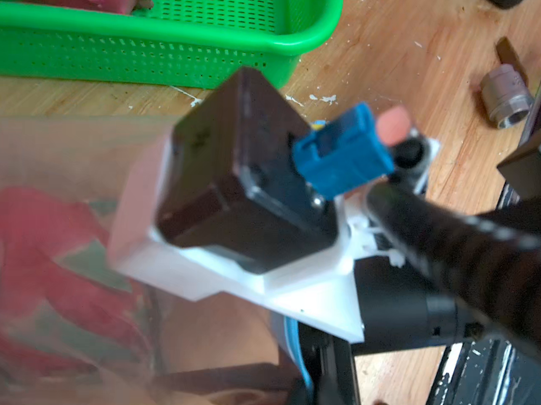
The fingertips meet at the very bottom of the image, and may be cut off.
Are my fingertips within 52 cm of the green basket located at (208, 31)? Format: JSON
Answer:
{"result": true}
